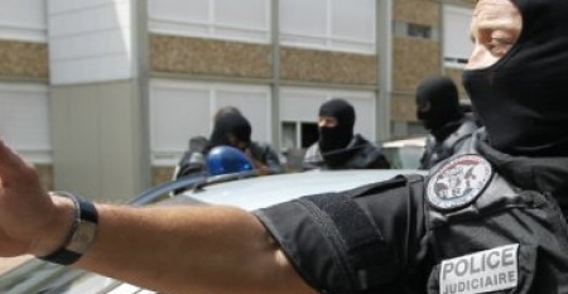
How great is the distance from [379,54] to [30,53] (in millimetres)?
8496

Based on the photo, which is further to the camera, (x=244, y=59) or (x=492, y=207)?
(x=244, y=59)

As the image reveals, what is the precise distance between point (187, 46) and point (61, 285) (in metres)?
13.6

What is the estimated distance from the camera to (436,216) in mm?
1315

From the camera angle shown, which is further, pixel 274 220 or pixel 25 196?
pixel 274 220

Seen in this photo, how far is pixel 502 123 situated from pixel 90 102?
14575 mm

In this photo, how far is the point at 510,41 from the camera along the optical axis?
1.30 m

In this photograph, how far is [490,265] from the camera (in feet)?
4.02

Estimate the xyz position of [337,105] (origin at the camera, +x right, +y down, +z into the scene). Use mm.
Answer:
(382, -296, 5247)

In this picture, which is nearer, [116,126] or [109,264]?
[109,264]

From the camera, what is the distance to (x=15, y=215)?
1.08 metres

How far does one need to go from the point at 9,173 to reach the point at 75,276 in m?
1.15

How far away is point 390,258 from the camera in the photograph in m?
1.33

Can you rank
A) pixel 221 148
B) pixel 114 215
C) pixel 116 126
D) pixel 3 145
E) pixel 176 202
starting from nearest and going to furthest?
pixel 3 145
pixel 114 215
pixel 176 202
pixel 221 148
pixel 116 126

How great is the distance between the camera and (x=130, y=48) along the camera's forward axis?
1467cm

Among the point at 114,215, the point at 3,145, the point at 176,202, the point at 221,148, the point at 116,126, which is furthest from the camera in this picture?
the point at 116,126

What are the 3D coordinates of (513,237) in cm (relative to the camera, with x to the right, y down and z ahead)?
(38, 15, 123)

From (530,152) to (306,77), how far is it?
16.3 metres

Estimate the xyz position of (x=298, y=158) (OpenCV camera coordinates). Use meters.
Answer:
(0.19, 0.15, 9.65)

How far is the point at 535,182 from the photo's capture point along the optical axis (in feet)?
4.08

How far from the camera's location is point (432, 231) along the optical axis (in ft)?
4.37

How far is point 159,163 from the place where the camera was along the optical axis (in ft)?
49.6

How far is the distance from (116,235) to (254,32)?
51.1 ft
